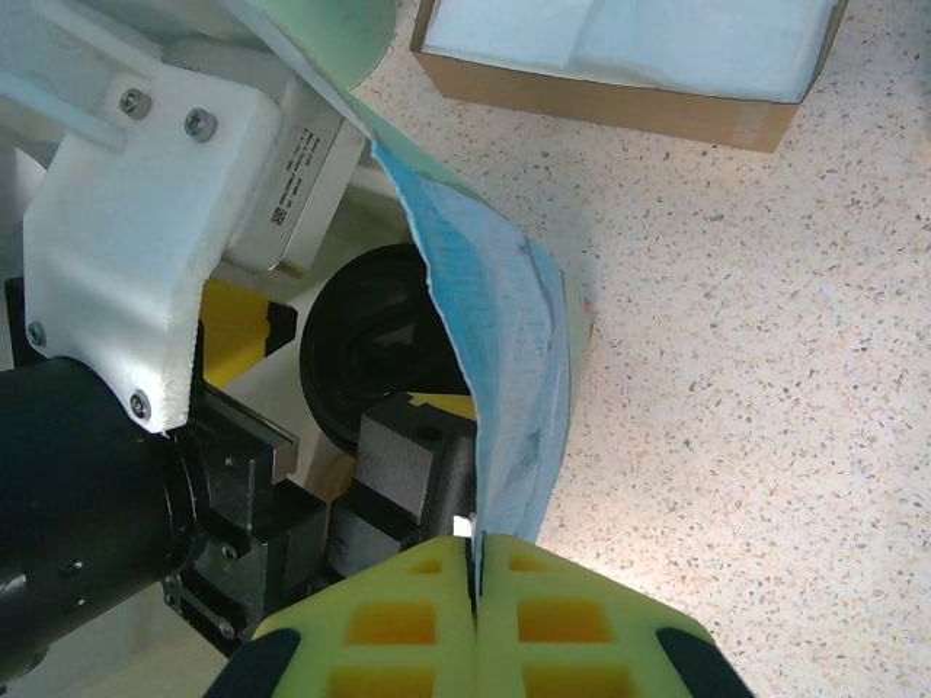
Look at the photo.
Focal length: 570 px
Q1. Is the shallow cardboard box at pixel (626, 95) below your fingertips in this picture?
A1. no

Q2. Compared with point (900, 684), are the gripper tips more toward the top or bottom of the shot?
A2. top

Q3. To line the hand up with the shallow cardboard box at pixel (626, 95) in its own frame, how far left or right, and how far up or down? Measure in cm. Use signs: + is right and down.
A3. 8.0, -6.3

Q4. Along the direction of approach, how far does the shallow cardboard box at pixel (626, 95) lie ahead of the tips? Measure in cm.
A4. 25.7

